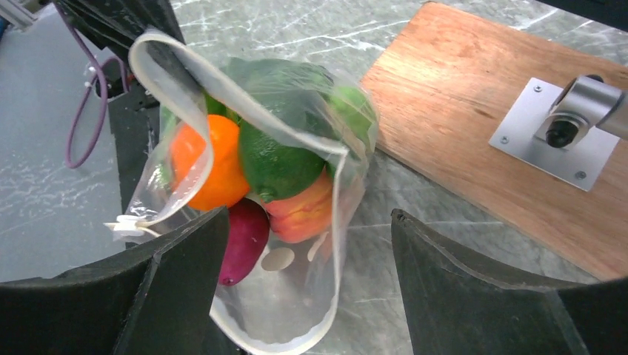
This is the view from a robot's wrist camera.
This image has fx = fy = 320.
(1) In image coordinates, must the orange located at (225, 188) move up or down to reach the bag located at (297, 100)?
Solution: Up.
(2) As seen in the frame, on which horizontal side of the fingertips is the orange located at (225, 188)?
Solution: Left.
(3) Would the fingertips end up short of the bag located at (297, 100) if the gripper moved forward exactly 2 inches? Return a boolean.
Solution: True
